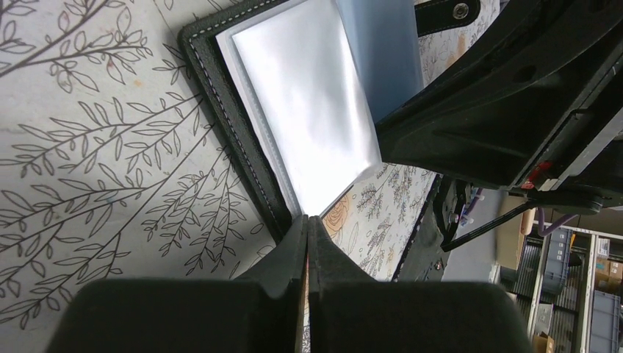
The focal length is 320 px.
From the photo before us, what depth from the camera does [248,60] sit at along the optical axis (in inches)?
4.43

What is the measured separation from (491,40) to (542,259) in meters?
4.436

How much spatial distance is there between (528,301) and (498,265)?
3.443 meters

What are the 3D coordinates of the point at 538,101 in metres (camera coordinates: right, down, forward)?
(0.109, -0.038, 0.151)

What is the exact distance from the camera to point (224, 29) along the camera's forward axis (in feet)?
0.338

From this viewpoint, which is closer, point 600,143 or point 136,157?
point 136,157

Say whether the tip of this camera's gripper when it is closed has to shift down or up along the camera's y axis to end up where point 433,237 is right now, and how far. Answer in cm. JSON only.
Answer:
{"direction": "down", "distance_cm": 4.1}

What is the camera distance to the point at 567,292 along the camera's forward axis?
3.349 metres

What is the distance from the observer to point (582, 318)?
312.5 cm

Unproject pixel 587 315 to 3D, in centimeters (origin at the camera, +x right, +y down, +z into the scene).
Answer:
(272.7, 134.4, 311.0)

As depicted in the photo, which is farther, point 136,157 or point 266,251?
point 266,251

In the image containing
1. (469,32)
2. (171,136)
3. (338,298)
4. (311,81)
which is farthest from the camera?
(469,32)

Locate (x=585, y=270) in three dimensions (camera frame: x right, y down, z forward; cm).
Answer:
(294.1, 97.7, 337.7)

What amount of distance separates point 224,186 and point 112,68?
2.03 inches

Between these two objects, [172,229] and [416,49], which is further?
[416,49]

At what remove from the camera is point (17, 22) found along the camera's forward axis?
0.228 ft

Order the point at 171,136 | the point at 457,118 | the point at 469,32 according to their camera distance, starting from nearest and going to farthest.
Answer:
the point at 171,136, the point at 457,118, the point at 469,32

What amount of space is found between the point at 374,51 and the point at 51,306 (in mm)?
176

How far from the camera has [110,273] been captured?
9.1cm

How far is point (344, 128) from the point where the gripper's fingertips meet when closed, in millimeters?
48

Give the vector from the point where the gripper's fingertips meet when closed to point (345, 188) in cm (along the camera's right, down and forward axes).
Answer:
(2.0, -1.4, 2.0)

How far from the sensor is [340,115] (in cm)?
15.5

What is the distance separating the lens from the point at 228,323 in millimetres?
30

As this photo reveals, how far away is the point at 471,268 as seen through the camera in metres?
0.524

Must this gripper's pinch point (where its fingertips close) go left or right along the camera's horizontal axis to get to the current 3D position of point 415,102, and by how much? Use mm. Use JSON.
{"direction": "right", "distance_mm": 59}

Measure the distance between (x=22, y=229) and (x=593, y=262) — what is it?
180.22 inches

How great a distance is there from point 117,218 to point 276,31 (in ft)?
0.281
